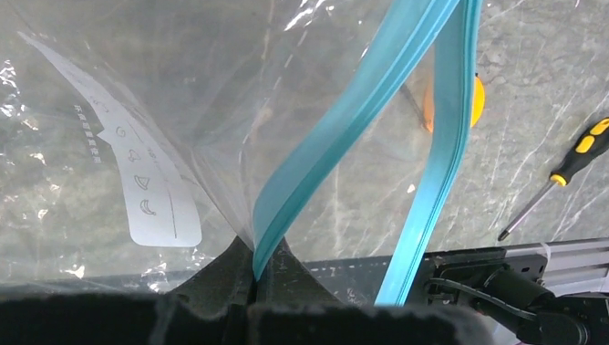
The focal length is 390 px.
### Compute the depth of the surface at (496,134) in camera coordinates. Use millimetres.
428 millimeters

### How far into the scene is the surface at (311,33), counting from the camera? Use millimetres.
297 millimeters

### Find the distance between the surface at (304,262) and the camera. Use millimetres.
359 millimeters

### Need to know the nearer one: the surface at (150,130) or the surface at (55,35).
the surface at (55,35)

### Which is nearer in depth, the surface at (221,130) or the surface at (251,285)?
the surface at (251,285)

